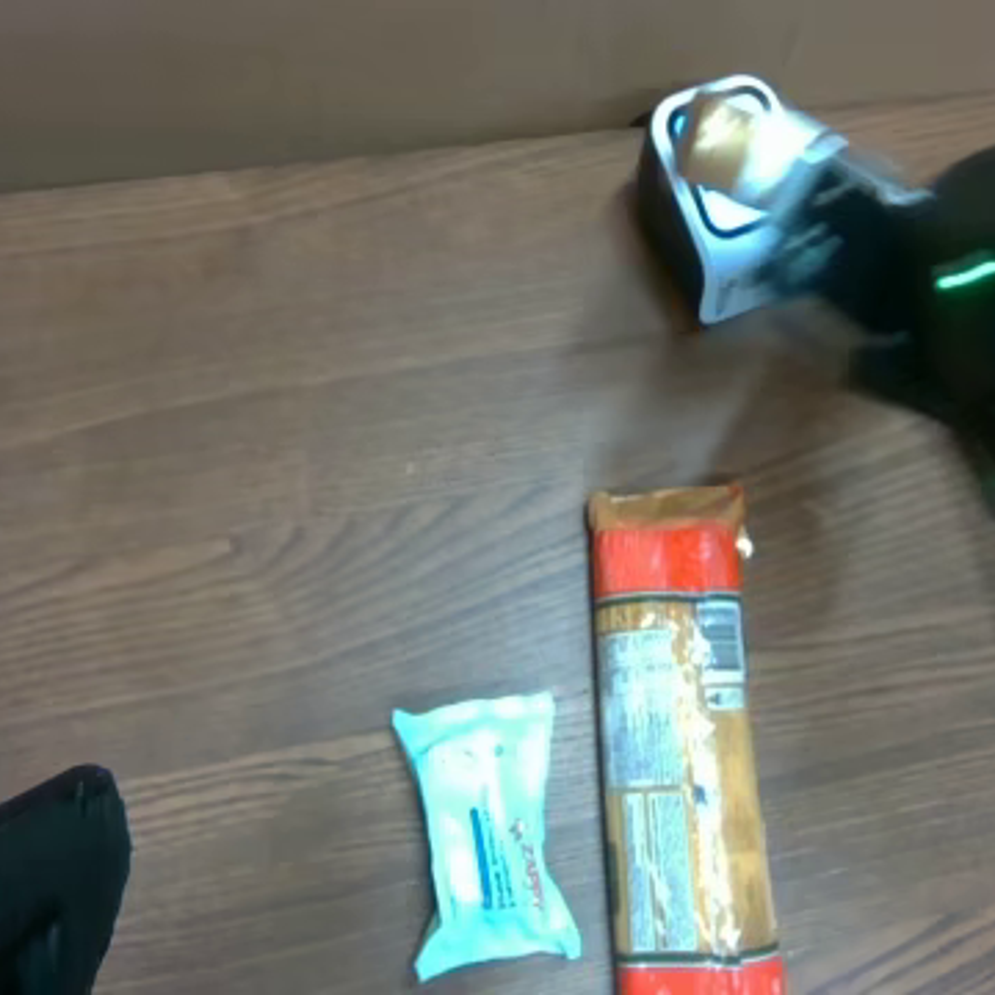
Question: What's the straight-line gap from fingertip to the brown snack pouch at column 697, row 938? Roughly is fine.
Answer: 387 mm

